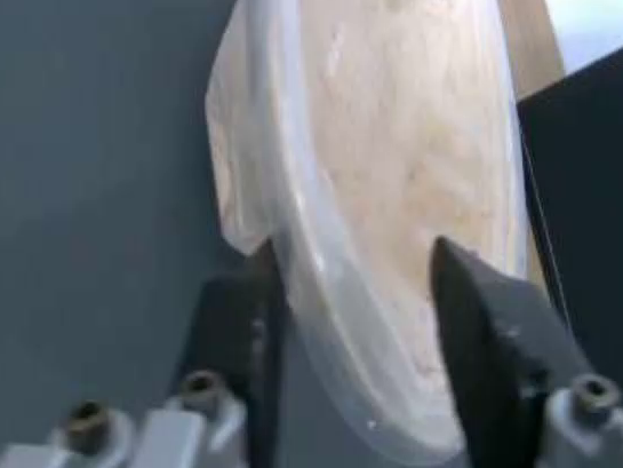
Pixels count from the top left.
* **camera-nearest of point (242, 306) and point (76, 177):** point (242, 306)
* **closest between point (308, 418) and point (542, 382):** point (542, 382)
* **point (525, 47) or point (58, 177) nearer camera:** point (58, 177)
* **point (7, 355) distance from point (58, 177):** 1.7 in
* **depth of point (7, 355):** 5.8 in
